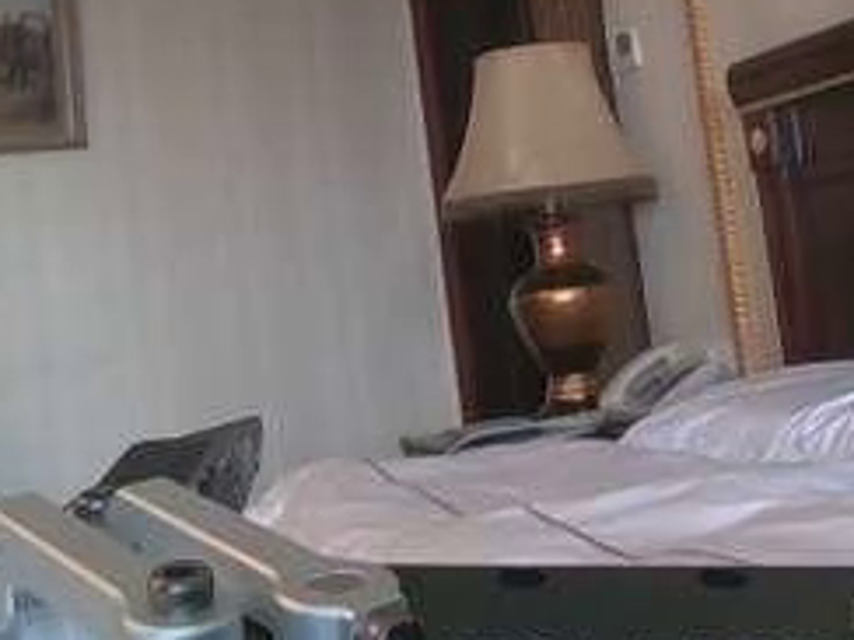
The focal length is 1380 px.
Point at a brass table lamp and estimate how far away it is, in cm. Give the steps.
Location: (544, 148)
Edge pixels: (482, 58), (611, 330)
Size in pixels = √((611 − 482)² + (330 − 58)²) = 301 px
True size ≈ 60.2 cm
Depth = focal length × true size / size in pixels = 1380 × 60.2 / 301 = 276.0 cm
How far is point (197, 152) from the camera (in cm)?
381.7
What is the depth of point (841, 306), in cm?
220.1
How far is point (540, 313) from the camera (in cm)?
269.1
